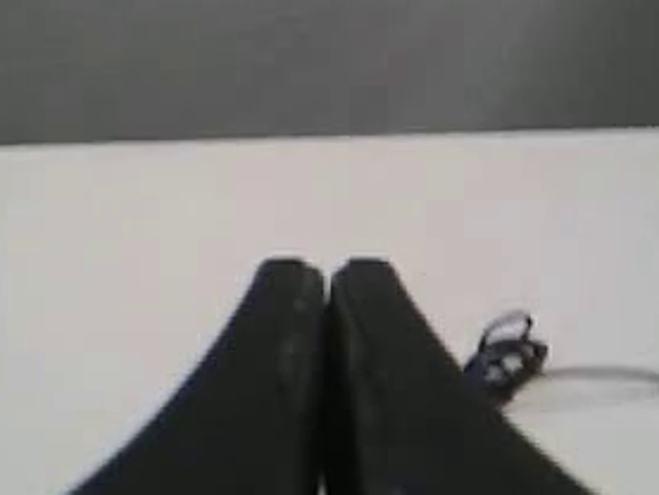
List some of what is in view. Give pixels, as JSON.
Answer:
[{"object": "cable coil", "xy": [503, 353]}]

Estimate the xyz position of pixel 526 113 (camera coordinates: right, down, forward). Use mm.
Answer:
(191, -130, 1132)

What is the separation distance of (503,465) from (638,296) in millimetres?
494

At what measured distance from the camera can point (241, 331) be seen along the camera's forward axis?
9.9cm

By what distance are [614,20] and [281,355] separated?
3.401ft

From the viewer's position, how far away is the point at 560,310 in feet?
1.811

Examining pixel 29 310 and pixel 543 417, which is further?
pixel 29 310

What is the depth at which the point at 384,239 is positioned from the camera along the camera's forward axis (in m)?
0.616

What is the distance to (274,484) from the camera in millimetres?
76

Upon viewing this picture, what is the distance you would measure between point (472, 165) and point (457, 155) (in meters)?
0.015

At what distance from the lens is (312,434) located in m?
0.093

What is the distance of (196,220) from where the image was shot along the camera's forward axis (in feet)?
2.131

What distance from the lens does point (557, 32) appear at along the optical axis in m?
1.084

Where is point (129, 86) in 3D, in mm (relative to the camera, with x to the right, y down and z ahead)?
(-200, -159, 1156)

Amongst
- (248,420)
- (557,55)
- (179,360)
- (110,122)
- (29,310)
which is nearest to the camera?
(248,420)

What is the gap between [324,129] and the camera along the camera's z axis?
116.9cm

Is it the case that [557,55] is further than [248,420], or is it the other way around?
[557,55]

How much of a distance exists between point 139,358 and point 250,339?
469 mm
